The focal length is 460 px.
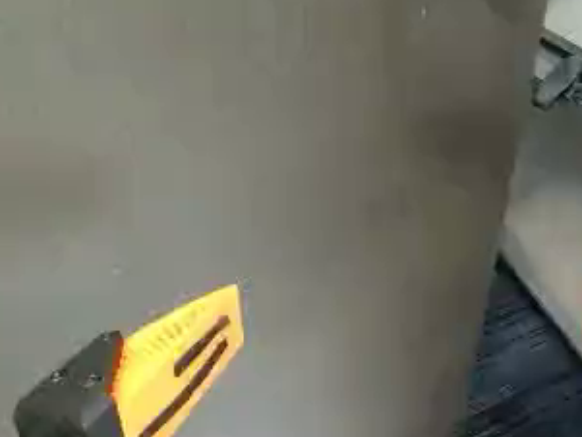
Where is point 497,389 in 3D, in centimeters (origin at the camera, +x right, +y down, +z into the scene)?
(48.0, 40.4, 102.6)

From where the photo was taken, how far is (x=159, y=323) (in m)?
0.159

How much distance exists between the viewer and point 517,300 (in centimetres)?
118.4

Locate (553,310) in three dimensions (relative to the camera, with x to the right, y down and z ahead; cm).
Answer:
(66.6, 24.1, 107.8)

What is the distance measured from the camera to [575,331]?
1020 millimetres

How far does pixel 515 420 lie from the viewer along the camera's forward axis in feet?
3.179

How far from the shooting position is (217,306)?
18.1cm

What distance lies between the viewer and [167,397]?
152 millimetres

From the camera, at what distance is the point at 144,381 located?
13.9 cm

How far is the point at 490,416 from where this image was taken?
987 mm

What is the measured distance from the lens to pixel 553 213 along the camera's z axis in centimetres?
109.1
